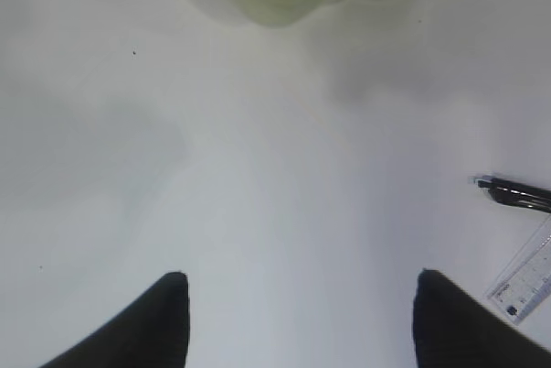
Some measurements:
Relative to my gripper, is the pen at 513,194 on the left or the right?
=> right
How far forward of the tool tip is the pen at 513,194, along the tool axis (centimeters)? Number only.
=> 17.9
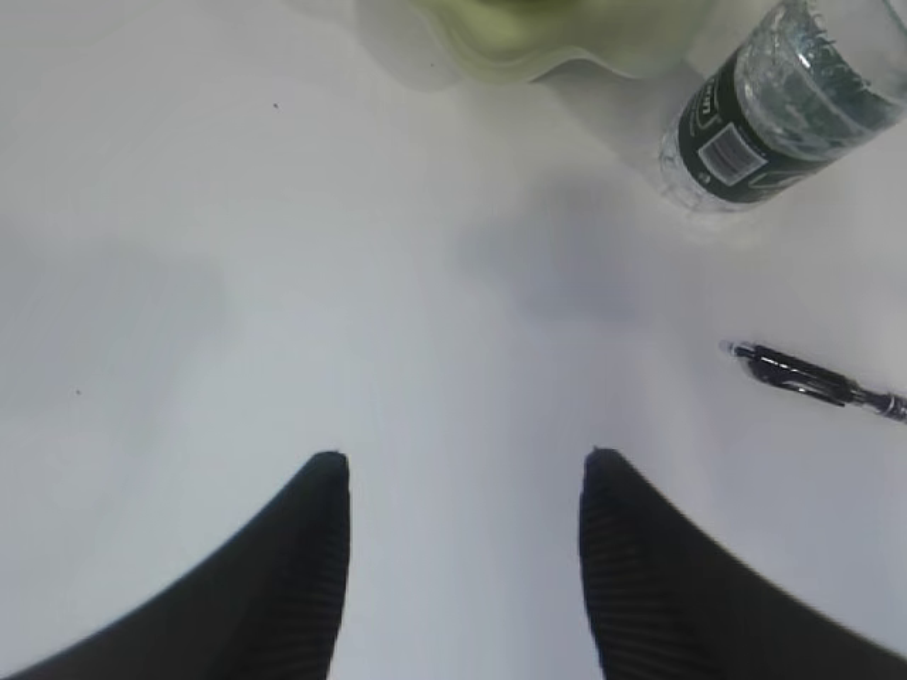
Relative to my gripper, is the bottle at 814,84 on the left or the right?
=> right
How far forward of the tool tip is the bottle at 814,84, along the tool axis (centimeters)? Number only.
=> 14.7
